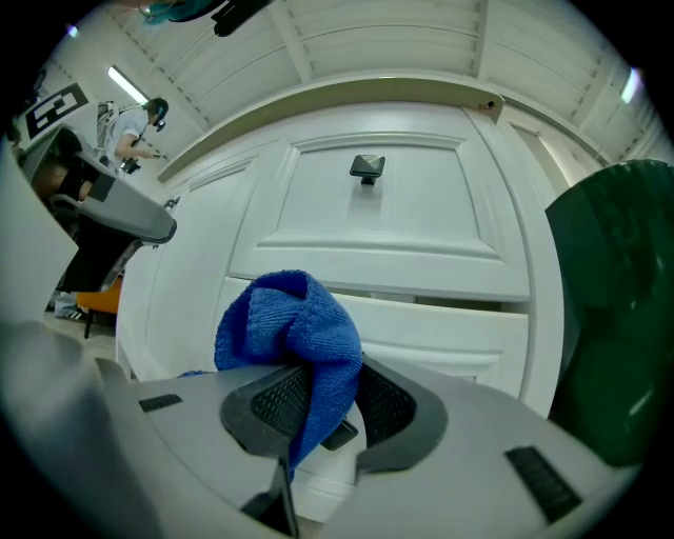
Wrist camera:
[request] For my depth test, please say which of pixel (342, 283) and pixel (286, 188) is the farther object.
[reply] pixel (286, 188)
[request] For my depth test, please say which of pixel (352, 390) and pixel (308, 224) is the farther object.
[reply] pixel (308, 224)
[request] For my depth test, please say which of pixel (464, 359) and pixel (209, 191) is the farther object.
[reply] pixel (209, 191)
[request] How far is pixel (342, 283) located from pixel (286, 188)? Report lengths in centimetres.
[reply] 13.3
[request] Could you work out the distance between pixel (352, 390) and pixel (209, 191)? Report lengths in centimetres.
[reply] 36.8
[request] Could you check if pixel (447, 299) is closer to the camera than 4.4 cm?
[reply] no
